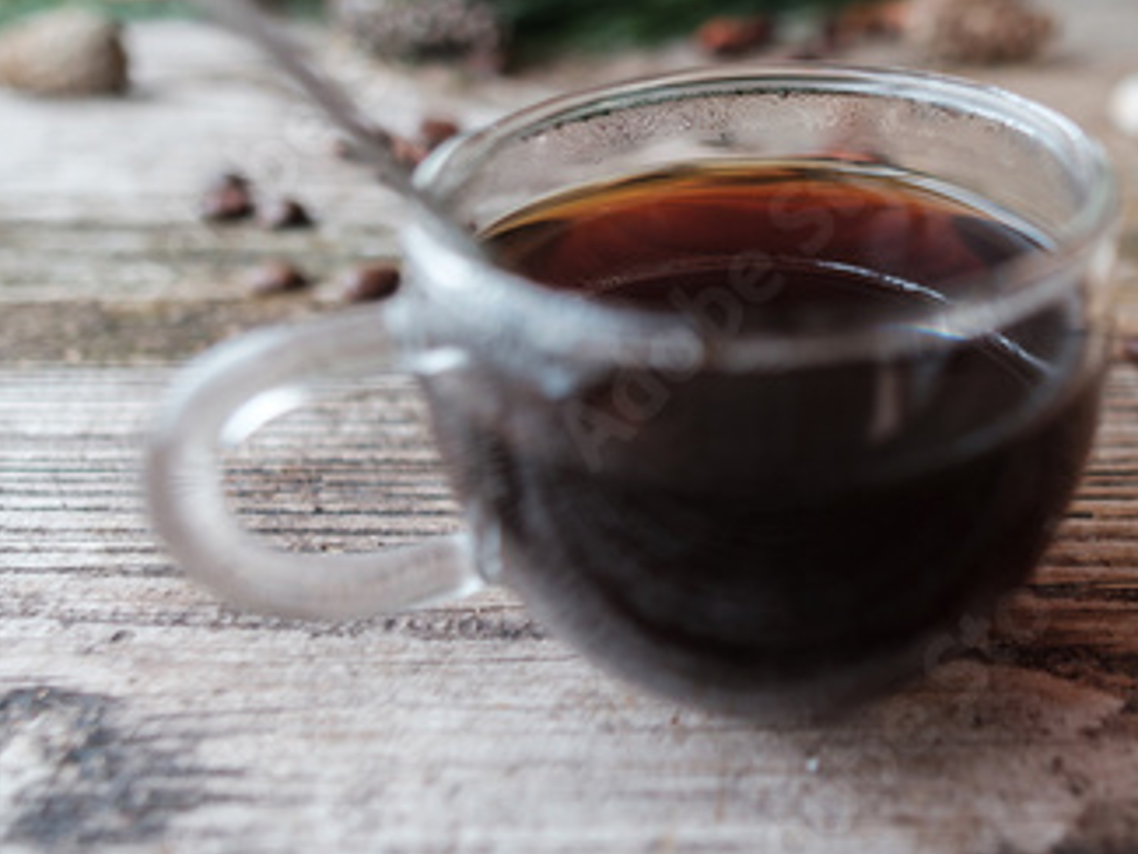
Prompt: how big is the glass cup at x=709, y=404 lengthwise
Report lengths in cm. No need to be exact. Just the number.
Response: 11

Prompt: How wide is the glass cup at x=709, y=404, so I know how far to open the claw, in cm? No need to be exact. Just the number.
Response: 8

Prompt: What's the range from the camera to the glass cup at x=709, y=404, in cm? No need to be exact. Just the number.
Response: 24

